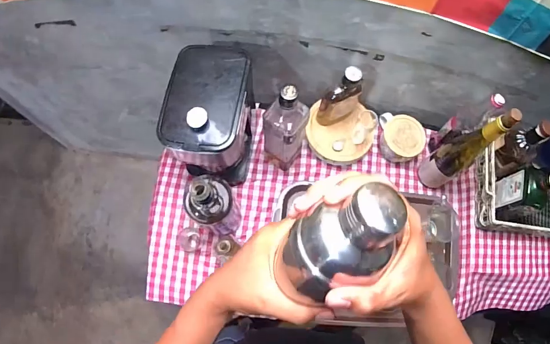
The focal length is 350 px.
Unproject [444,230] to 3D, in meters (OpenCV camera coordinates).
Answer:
(0.395, 0.132, 0.749)

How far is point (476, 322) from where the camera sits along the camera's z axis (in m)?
1.341

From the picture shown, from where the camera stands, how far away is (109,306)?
135.1 centimetres

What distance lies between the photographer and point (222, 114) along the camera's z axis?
0.570 meters

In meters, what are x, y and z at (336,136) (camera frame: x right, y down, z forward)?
(0.135, -0.080, 0.772)

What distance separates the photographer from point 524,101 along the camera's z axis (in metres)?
0.620

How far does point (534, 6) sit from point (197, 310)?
619 mm

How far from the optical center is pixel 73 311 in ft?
4.406

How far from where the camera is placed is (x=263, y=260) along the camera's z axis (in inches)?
11.76

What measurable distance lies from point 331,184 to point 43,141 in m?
1.840

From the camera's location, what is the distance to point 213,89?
581 mm

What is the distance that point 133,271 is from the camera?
1398 mm

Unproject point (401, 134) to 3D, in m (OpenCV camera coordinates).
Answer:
(0.278, -0.085, 0.743)

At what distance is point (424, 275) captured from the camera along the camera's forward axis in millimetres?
258

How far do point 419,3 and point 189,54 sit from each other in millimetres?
402
